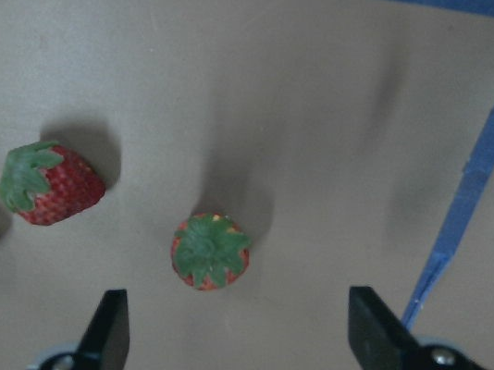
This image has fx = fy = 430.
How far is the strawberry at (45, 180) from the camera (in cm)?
15.1
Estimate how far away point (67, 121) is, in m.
0.17
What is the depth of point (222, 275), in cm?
15.9
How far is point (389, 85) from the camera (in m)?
0.16
